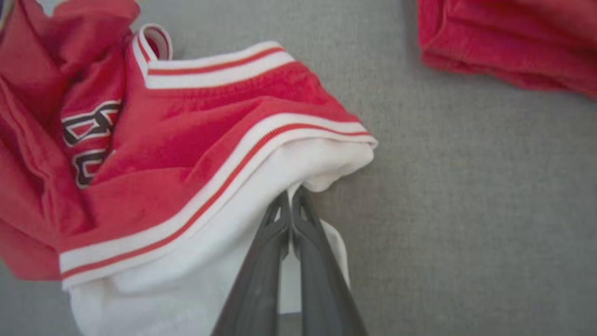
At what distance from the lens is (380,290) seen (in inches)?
4.00

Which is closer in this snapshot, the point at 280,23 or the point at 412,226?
the point at 412,226

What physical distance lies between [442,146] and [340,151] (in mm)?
56

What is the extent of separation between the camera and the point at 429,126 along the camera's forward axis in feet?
0.39

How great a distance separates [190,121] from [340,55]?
9.8 cm

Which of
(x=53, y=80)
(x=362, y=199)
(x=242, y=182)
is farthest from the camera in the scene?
(x=53, y=80)

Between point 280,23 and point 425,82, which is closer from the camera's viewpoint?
point 425,82

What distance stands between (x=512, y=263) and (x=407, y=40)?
12.8 cm

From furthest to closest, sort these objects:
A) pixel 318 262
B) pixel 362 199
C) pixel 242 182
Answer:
pixel 362 199
pixel 242 182
pixel 318 262

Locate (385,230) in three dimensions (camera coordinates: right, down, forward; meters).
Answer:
(0.041, 0.030, 0.108)

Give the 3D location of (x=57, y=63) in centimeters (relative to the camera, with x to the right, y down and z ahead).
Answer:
(-15.5, -6.7, 13.8)

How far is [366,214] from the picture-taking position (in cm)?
11.2

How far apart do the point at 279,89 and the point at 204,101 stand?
0.04m

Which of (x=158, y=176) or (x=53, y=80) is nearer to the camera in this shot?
(x=158, y=176)

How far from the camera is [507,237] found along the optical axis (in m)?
0.10

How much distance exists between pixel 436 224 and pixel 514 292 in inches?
1.59

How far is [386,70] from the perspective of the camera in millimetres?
133

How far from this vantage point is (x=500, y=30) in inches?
3.49

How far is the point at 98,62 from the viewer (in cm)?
14.7

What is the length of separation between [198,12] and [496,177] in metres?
0.24

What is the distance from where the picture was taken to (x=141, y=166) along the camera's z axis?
0.375 feet

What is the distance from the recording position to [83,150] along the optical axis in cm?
14.4

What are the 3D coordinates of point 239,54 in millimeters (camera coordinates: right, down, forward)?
(-31, -60, 122)
